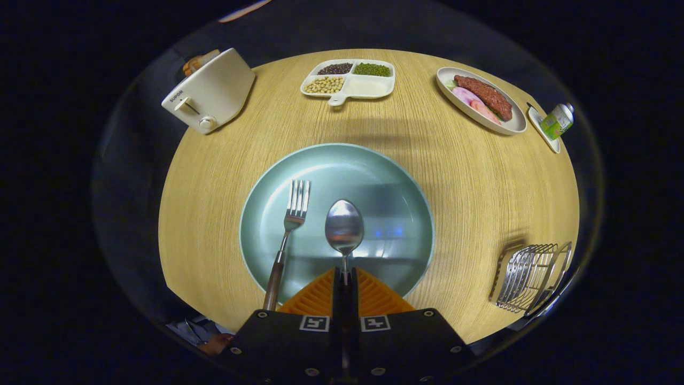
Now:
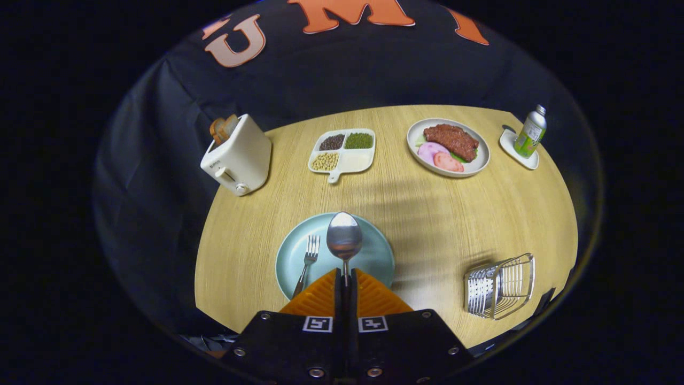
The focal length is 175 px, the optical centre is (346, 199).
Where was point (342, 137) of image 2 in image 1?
[349, 65]
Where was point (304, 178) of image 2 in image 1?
[293, 105]
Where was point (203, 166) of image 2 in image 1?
[164, 102]
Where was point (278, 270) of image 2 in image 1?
[244, 235]
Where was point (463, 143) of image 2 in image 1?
[499, 100]
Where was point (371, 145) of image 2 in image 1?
[389, 75]
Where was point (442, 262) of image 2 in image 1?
[481, 235]
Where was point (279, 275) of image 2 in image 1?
[245, 241]
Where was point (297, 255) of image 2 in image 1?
[274, 211]
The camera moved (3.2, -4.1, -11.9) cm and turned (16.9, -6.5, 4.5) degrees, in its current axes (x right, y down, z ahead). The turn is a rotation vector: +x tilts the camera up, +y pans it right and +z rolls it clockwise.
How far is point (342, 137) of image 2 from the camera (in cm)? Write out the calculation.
Same point in image 1: (349, 65)
Lens distortion: too large to triangulate
Estimated depth ≈ 46.8 cm
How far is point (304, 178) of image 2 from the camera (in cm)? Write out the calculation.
Same point in image 1: (293, 105)
Lens distortion: too large to triangulate
Estimated depth ≈ 43.5 cm
